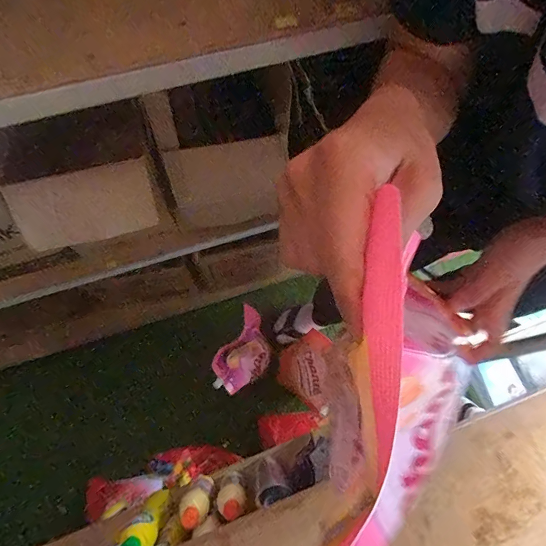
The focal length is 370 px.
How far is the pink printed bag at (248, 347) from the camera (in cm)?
97.7
